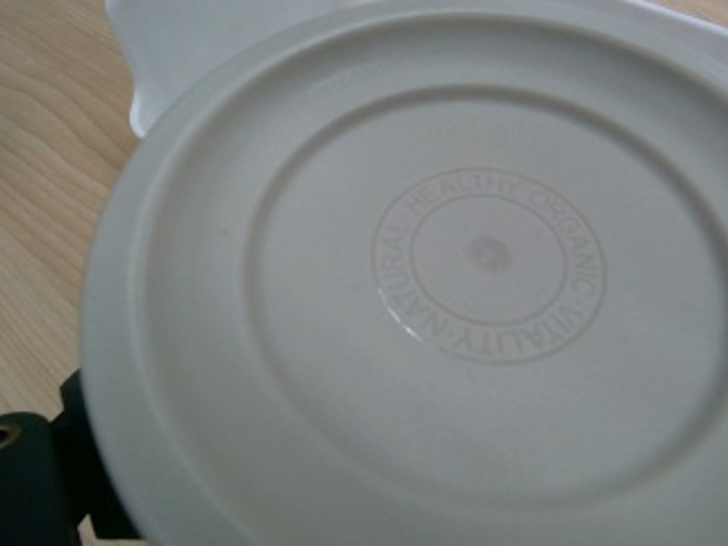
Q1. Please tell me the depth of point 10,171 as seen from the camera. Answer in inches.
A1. Depth: 10.8 inches.

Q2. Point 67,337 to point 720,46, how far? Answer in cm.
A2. approx 27.6 centimetres

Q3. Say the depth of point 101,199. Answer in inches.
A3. Looks like 10.2 inches.

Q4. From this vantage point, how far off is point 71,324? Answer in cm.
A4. Somewhere near 21.7 centimetres.

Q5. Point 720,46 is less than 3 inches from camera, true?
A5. No.

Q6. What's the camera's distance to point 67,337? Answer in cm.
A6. It's 21.4 centimetres away.

